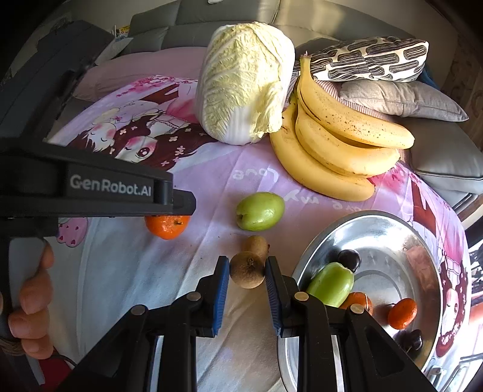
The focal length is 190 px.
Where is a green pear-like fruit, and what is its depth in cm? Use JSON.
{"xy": [260, 210], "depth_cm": 16.3}
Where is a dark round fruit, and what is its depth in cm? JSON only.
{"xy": [347, 257], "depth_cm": 15.9}
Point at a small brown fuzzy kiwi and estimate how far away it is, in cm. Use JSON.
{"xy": [247, 267], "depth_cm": 11.7}
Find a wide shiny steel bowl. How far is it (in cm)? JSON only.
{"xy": [398, 267], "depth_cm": 16.7}
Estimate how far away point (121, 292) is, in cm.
13.7
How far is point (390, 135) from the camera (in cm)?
15.6
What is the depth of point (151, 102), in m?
0.297
